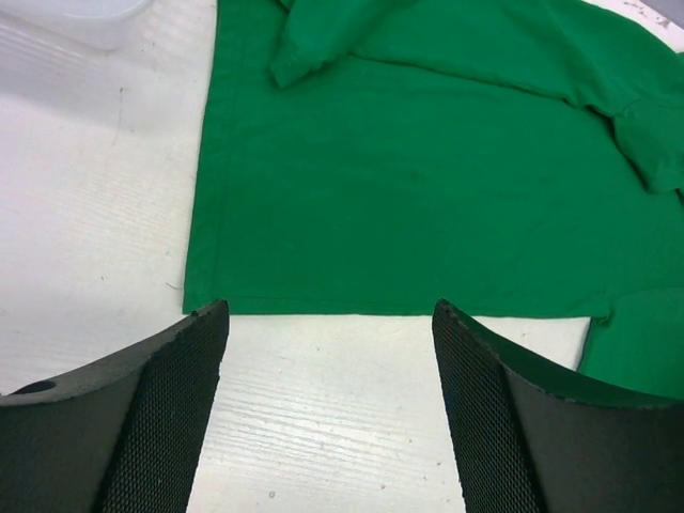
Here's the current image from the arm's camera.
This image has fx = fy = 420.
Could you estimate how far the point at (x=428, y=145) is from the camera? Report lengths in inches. 13.7 inches or so.
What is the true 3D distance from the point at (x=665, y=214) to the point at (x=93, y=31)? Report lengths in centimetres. Roughly 54.2 centimetres in a straight line.
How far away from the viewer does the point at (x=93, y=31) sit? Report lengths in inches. The camera is 10.5 inches from the point at (x=93, y=31).
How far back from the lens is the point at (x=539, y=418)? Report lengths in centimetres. 6.8 centimetres, roughly.
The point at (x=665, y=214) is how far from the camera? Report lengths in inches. It's roughly 17.3 inches from the lens.
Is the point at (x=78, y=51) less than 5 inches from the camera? No
